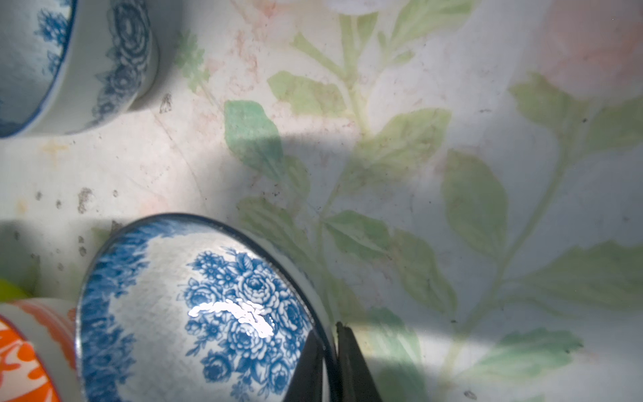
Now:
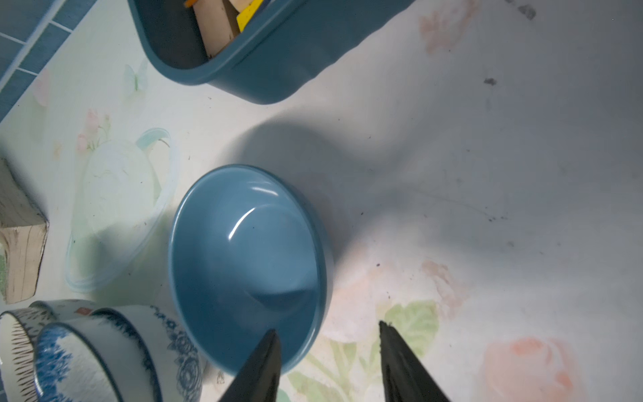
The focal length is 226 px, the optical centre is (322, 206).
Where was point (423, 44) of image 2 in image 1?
out of view
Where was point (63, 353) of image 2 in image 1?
out of view
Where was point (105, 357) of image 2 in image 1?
out of view
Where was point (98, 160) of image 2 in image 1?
out of view
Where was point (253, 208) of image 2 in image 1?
out of view
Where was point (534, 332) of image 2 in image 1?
out of view
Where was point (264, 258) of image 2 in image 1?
out of view
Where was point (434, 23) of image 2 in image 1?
out of view
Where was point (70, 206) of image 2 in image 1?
out of view
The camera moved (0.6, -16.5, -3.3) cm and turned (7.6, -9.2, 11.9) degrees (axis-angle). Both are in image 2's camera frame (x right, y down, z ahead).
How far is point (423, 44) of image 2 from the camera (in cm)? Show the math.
Same point in image 1: out of view, so can't triangulate
Depth ≈ 13.0 cm
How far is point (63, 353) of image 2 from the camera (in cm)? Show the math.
Same point in image 1: out of view, so can't triangulate
Depth ≈ 17.0 cm
